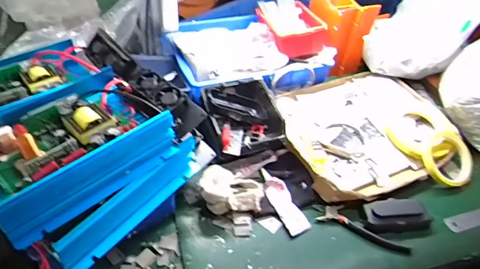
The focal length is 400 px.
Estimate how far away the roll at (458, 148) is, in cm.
70.6
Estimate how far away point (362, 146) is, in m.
0.735
